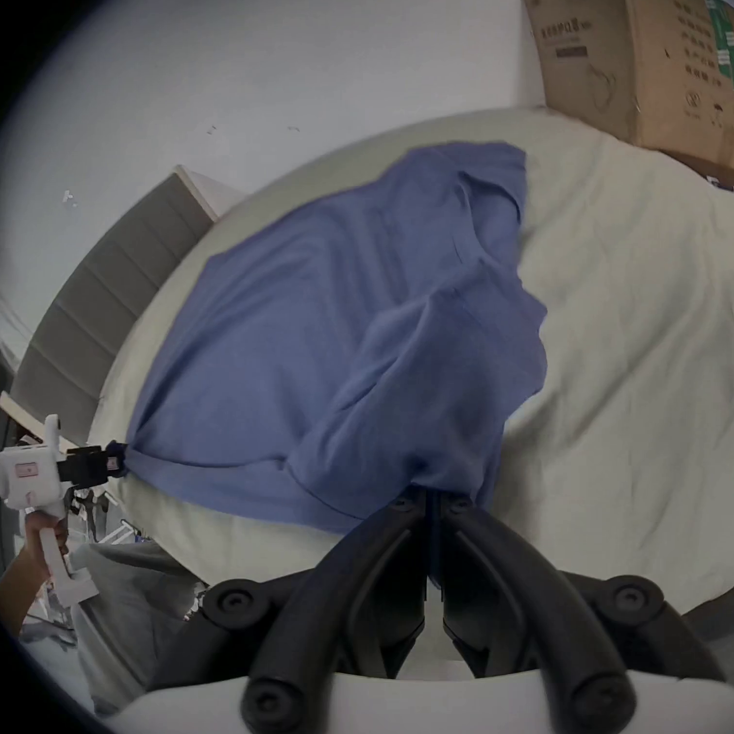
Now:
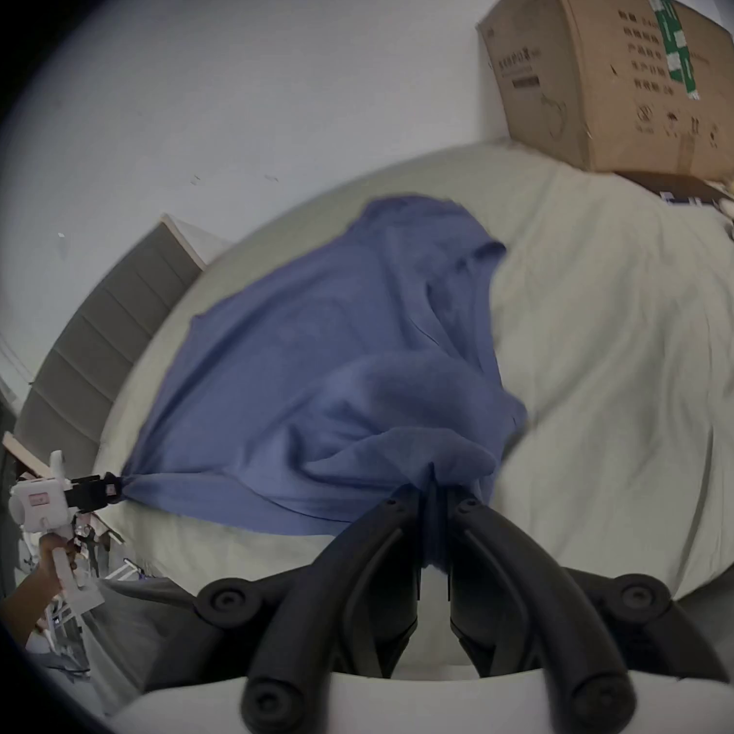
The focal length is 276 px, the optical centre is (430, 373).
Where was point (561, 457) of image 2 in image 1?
[656, 405]
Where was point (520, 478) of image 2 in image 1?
[616, 426]
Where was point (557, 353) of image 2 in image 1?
[638, 299]
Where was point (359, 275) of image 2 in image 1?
[405, 208]
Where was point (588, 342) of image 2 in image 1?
[666, 294]
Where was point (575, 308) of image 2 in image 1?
[648, 260]
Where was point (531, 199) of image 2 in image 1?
[584, 159]
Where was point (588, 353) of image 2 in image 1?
[667, 304]
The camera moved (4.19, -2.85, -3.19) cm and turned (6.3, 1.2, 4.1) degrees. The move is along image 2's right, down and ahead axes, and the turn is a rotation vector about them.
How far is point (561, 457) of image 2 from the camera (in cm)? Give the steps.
Same point in image 1: (656, 405)
Lens distortion: too large to triangulate
Depth by eye ≈ 14.7 cm
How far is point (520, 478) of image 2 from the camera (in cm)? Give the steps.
Same point in image 1: (616, 426)
Lens distortion: too large to triangulate
Depth by eye ≈ 14.9 cm
